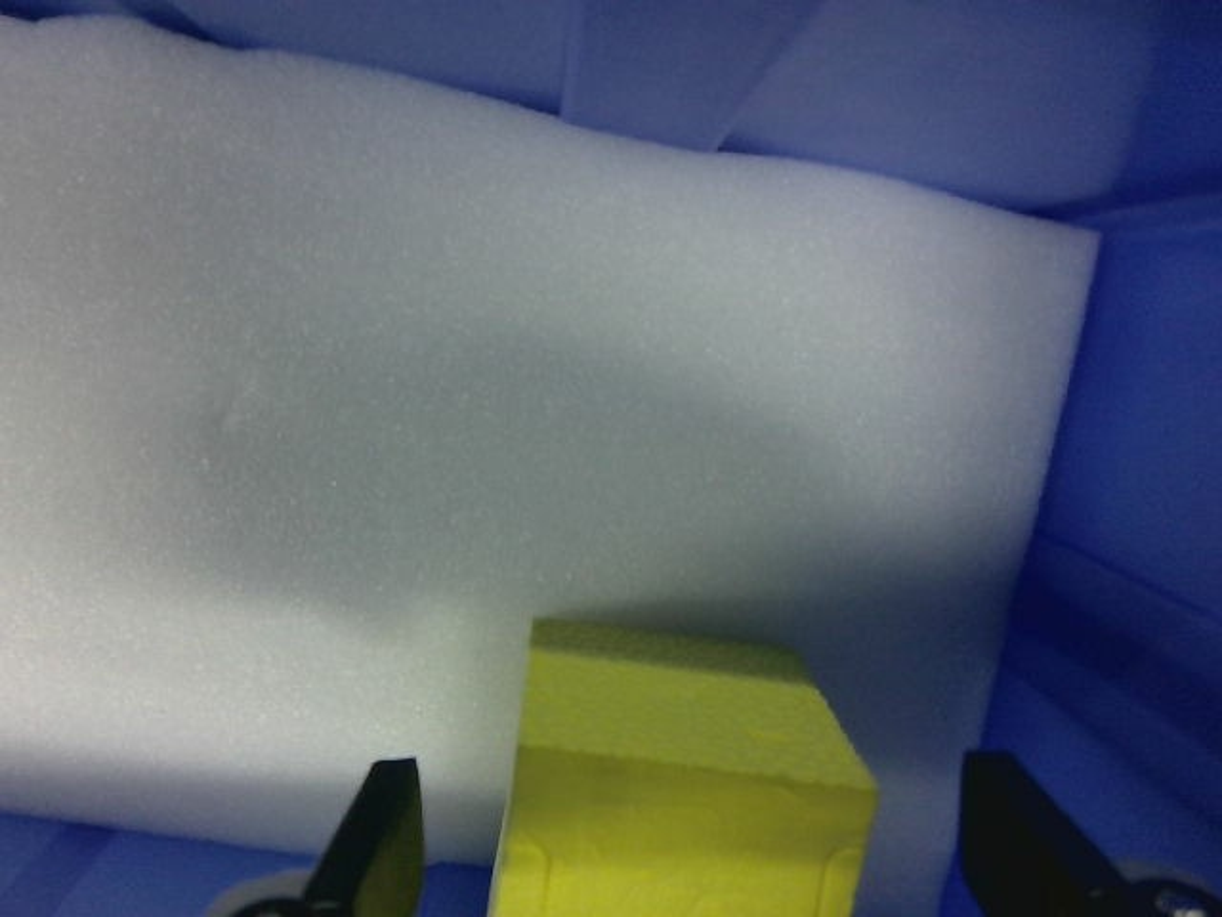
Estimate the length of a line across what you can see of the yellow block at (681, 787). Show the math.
Actual span ≈ 6.2 cm
Edges: (515, 765), (873, 814)
Span in pixels = sqrt((873 - 515)^2 + (814 - 765)^2) = 361 px
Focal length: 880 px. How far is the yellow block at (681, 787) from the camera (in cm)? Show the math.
Distance from the camera = focal length * actual span / span in pixels = 880 * 6.2 / 361 = 15.1 cm
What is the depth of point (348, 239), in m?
0.182
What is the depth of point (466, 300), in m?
0.186
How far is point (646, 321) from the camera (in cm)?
18.9
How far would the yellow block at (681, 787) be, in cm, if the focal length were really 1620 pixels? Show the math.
Distance from the camera = focal length * actual span / span in pixels = 1620 * 6.2 / 361 = 27.8 cm
